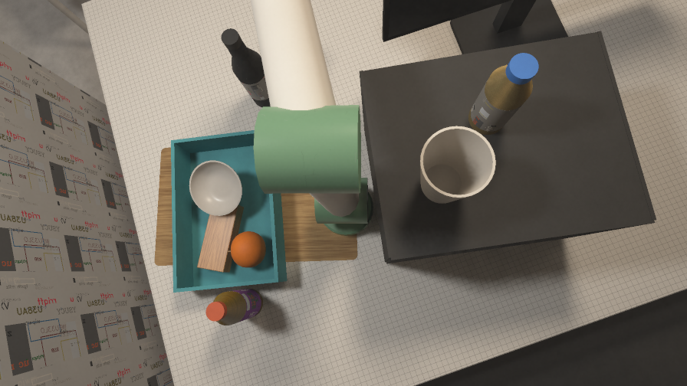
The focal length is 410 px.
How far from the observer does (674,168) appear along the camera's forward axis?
0.807 m

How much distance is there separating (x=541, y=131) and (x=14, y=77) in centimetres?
121.0

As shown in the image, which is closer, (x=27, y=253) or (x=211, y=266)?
(x=211, y=266)

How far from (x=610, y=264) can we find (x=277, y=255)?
2.089 feet

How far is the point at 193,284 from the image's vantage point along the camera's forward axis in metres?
0.835

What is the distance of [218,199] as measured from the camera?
32.48 inches

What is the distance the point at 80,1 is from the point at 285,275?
199.4cm

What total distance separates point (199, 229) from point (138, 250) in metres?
0.572

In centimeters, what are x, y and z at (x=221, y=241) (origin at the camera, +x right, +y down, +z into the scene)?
(-24.2, 9.6, 80.9)

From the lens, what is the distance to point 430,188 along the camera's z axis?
0.467 metres

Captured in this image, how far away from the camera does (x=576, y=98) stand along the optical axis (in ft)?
1.884

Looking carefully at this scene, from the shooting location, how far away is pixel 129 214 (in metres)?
1.325

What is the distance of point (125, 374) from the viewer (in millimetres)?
1036

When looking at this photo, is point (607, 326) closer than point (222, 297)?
No

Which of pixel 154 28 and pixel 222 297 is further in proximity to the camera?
pixel 154 28

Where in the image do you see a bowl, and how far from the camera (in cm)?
(215, 188), 82.1 cm

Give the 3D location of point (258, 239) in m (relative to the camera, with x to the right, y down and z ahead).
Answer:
(-0.163, 0.089, 0.786)

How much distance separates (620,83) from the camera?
0.848 metres

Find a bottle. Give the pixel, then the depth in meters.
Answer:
(235, 306), 0.682 meters

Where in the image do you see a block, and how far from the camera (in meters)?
(220, 240), 0.809 meters
